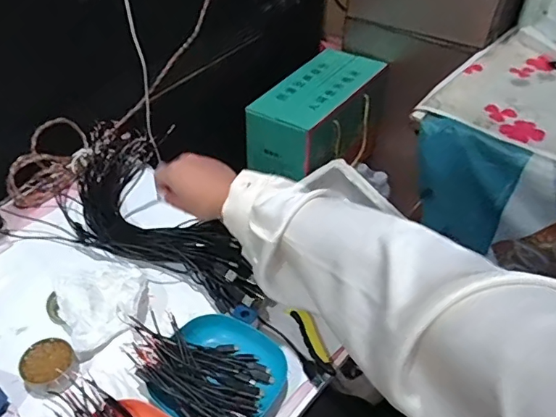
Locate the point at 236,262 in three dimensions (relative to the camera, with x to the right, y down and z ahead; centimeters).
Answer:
(-5.4, 6.9, 60.8)

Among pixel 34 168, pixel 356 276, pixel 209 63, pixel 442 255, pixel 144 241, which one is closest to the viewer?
pixel 442 255

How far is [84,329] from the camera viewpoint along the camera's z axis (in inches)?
21.94

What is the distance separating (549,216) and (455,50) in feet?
1.41

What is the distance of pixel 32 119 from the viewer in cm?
77.7

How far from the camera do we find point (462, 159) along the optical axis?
2.892 ft

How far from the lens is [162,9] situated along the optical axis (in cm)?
89.2

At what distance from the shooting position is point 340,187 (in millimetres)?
1027

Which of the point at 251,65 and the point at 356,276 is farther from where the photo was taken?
the point at 251,65

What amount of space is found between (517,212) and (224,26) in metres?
0.69

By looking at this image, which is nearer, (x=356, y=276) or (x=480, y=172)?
(x=356, y=276)

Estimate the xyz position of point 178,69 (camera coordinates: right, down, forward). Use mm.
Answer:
(-219, -293, 1070)

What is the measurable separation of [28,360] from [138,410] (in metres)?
0.15

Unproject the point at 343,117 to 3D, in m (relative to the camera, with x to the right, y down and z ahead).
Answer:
(0.144, -0.204, 1.208)

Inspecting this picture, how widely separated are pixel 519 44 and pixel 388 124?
11.98 inches

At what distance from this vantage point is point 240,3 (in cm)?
111.1

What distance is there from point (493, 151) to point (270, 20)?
57.7cm

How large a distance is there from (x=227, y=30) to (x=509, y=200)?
661mm

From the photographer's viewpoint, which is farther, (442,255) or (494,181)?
(494,181)

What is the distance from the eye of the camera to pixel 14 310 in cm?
59.6

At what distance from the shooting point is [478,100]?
0.94 meters

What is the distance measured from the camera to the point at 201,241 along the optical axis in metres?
0.63

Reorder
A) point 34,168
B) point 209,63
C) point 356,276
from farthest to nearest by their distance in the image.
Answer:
1. point 209,63
2. point 34,168
3. point 356,276
